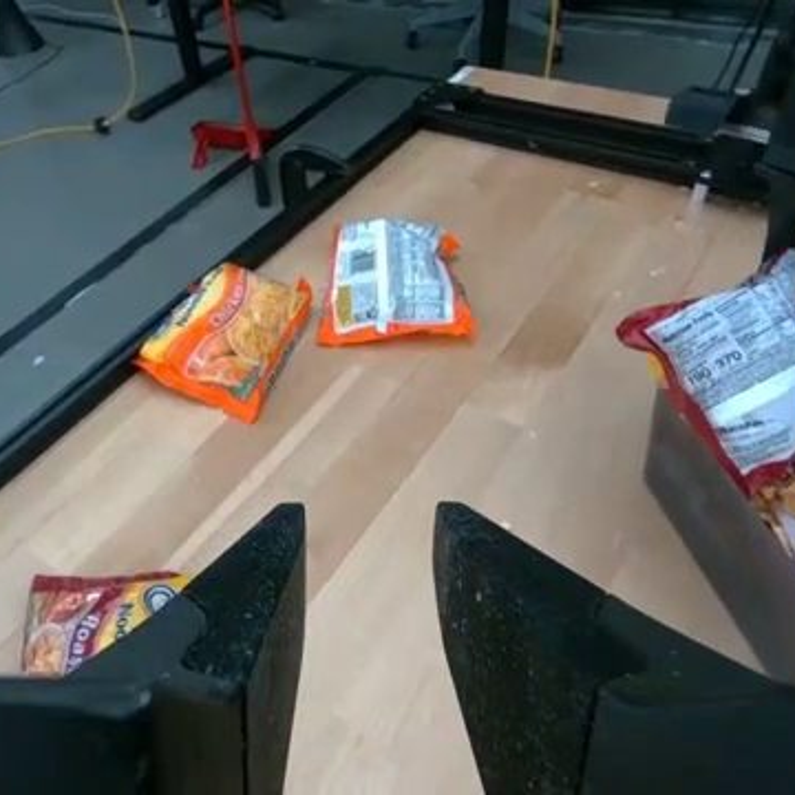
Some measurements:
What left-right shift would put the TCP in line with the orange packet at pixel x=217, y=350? left: 75 millimeters
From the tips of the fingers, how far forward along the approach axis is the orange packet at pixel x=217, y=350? around 432 millimeters
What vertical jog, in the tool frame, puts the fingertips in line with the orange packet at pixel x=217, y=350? down: 92 millimeters
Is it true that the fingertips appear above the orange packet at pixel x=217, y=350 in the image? no
